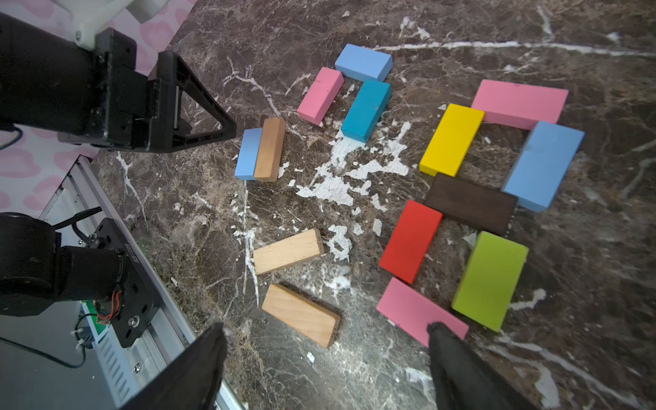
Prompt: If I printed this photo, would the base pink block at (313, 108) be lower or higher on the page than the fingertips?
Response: Higher

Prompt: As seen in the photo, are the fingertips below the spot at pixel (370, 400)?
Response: No

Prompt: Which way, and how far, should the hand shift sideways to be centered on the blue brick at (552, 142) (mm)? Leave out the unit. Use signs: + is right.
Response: 170

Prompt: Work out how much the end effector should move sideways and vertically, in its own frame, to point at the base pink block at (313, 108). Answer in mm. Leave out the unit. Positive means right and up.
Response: [-17, 63]

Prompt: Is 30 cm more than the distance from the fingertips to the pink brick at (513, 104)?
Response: Yes

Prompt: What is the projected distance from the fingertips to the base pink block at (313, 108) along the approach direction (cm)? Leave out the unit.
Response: 22.4

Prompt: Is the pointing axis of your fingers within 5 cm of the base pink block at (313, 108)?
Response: No

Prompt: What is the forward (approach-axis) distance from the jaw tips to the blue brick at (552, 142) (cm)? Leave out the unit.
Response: 11.3

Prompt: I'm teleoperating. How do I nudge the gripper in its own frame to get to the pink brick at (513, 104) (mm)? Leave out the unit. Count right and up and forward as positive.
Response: [154, 73, 144]

